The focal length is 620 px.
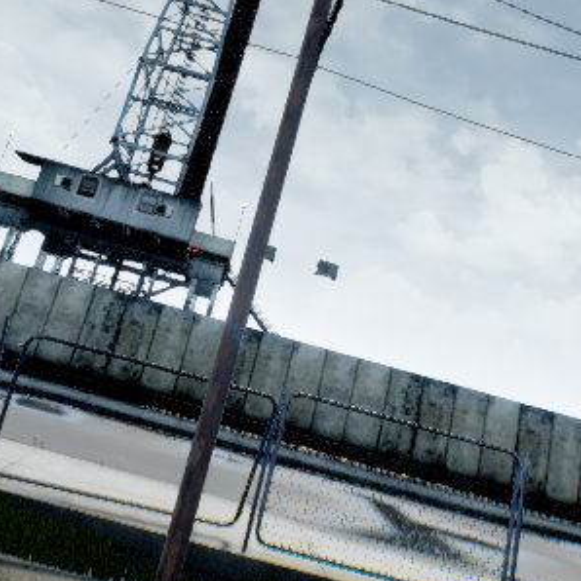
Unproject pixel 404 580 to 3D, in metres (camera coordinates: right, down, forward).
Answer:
(1.54, 3.83, 9.62)

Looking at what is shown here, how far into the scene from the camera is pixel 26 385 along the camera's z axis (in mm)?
19308

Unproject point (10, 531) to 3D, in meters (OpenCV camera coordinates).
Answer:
(-3.13, 2.57, 7.48)

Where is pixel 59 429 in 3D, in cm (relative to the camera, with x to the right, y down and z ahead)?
(-538, 306, 1515)

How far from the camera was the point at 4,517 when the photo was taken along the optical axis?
308 inches

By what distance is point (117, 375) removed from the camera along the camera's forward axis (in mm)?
22265

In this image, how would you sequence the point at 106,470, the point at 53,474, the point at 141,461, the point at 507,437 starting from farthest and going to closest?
the point at 507,437, the point at 141,461, the point at 106,470, the point at 53,474

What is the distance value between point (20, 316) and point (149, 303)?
4404 mm

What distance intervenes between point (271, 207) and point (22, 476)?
545 cm

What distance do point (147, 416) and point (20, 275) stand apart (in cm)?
695

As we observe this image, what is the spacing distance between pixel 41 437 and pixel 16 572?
7.71m

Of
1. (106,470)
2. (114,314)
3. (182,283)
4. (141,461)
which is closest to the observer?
(106,470)

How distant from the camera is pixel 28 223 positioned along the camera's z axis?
1058 inches

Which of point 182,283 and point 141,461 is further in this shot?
point 182,283

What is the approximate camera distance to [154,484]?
11.7m

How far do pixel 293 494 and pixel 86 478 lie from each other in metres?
6.17

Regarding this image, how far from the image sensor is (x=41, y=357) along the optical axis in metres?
21.9

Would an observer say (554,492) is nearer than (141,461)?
No

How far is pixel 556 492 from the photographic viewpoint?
24.1 meters

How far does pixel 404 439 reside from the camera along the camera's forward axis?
77.1 ft

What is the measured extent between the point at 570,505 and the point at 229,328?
21.7 meters

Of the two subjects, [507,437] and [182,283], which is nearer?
[507,437]

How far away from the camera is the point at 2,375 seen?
19965mm
